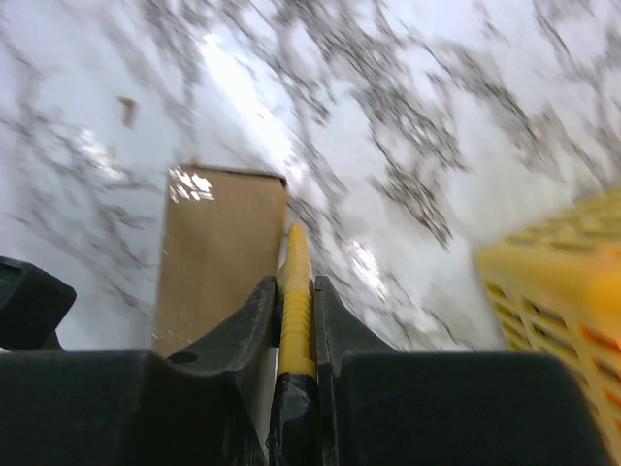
Query: Please report the distance between the lens and pixel (35,154). Round it.
Result: 25 cm.
Query: Can you tell how far pixel (315,60) is from the camera? Round it.
Result: 26 cm.
Query: Give me the depth of pixel (185,445). Round it.
Result: 5 cm.
